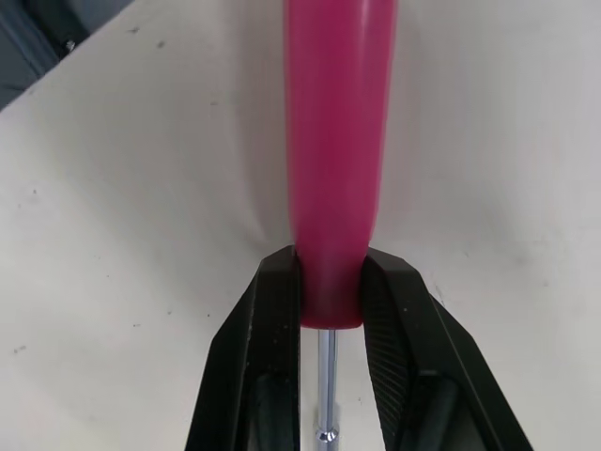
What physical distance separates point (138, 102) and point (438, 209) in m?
0.08

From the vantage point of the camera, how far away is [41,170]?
9.2 cm

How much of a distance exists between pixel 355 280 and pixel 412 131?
39 mm

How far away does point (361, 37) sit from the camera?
0.215 feet

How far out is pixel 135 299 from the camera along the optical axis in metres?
0.11

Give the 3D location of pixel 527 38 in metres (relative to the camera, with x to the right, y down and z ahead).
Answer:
(0.053, -0.044, 0.085)

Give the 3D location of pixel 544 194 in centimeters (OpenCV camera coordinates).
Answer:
(6.8, -1.0, 10.2)

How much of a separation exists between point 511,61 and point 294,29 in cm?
5.4

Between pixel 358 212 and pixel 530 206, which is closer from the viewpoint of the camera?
pixel 358 212

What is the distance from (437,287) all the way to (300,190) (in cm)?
5.7

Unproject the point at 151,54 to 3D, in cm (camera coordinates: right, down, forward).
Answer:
(-3.4, -4.0, 8.3)

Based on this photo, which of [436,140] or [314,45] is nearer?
[314,45]

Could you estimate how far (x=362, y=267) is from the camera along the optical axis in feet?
0.29

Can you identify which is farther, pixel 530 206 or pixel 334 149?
pixel 530 206

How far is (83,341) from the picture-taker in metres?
0.12

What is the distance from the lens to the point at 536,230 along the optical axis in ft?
0.35

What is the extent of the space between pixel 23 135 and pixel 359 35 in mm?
82

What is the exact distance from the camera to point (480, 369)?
2.44 inches

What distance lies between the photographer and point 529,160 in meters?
0.10

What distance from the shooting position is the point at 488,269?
0.11 metres

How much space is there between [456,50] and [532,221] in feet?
0.18
